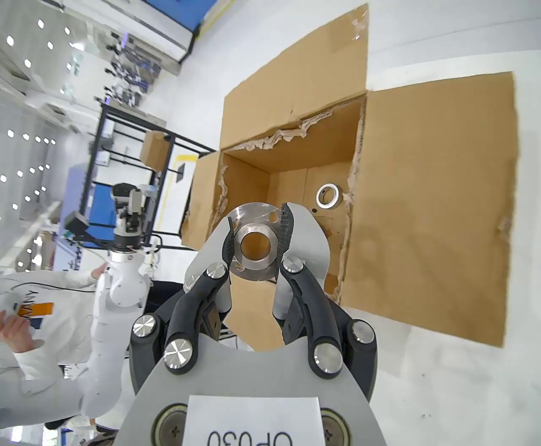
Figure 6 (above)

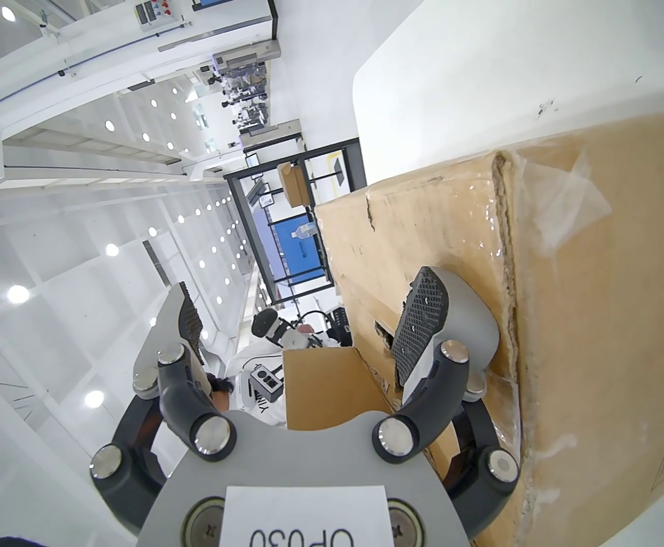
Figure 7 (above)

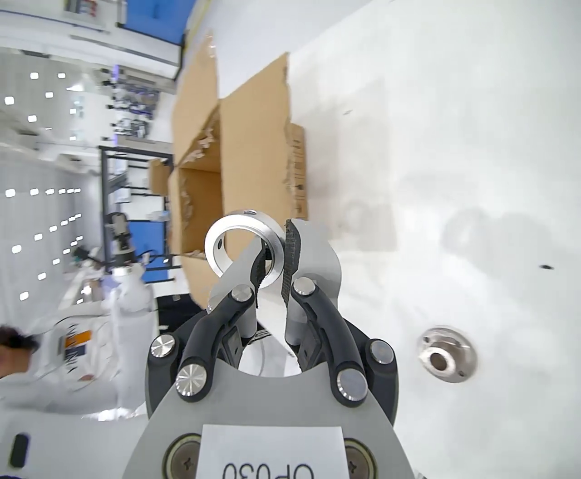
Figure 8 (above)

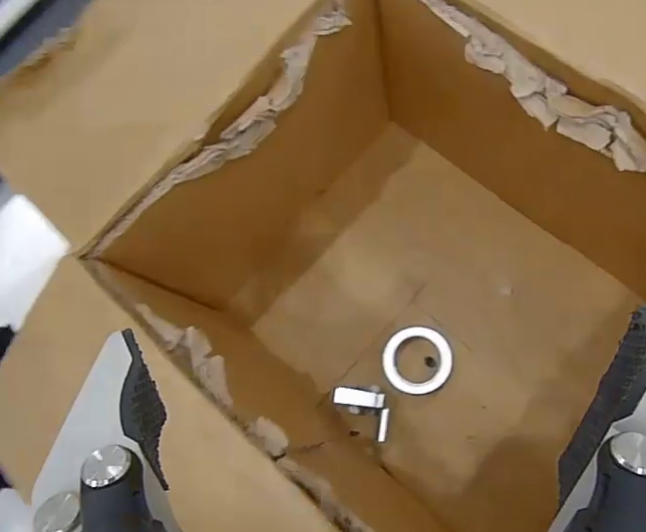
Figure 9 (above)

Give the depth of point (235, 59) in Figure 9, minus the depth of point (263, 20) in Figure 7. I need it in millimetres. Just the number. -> -3133
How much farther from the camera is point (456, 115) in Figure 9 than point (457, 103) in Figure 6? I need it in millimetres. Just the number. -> 164
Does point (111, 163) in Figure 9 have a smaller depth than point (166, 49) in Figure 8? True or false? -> true
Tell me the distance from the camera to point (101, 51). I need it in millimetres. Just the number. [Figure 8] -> 3346
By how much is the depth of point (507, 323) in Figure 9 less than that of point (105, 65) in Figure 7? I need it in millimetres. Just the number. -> 2942
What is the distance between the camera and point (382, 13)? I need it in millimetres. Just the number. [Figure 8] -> 261
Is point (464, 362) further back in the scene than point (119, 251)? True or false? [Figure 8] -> false
